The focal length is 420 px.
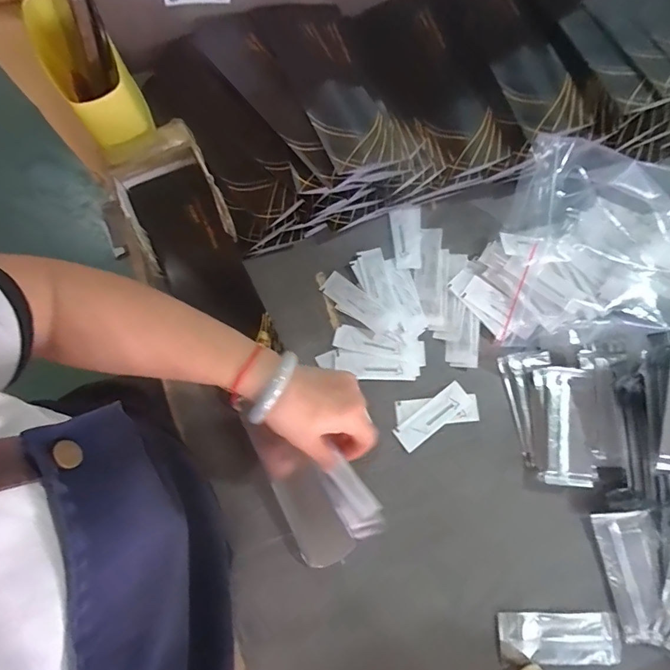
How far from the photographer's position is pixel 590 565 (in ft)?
1.44

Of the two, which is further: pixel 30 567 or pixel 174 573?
pixel 174 573

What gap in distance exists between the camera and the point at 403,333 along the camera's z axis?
48.4 centimetres

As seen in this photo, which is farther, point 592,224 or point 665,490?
point 592,224

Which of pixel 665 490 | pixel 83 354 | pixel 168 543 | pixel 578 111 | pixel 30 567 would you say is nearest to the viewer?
pixel 30 567

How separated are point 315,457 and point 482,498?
0.689 ft

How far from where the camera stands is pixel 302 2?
0.53 meters

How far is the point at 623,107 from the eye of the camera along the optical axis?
45.6 centimetres

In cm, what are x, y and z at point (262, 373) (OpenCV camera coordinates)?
(-5.8, 3.1, 33.8)

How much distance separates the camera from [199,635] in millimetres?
273

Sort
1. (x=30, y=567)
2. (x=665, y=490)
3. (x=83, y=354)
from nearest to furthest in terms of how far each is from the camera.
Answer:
(x=30, y=567) → (x=83, y=354) → (x=665, y=490)

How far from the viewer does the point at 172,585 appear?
261 millimetres

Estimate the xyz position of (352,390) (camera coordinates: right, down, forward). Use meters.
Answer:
(0.015, 0.047, 0.355)

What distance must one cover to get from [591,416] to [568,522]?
0.387 feet

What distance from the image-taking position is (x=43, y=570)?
0.20m

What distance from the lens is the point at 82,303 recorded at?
1.030ft

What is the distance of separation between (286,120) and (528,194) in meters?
0.29

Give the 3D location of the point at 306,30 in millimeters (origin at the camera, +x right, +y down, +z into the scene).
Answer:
(-33, -359, 505)

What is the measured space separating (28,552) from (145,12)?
64.4 centimetres

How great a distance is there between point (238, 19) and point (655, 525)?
743 mm

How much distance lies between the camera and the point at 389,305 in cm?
48.9

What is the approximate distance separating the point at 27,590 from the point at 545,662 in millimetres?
473
